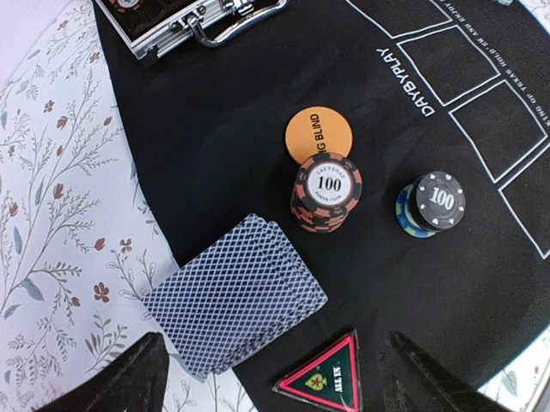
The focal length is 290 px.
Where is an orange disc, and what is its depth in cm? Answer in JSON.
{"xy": [313, 129], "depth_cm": 20.7}
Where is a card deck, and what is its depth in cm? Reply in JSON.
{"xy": [233, 295], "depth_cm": 16.7}
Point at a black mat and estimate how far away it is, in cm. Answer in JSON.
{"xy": [215, 154], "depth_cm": 21.0}
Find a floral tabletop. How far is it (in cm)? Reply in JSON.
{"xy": [51, 172], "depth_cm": 22.7}
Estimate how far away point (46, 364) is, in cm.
18.8
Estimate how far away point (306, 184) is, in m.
0.174
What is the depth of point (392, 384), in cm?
8.1
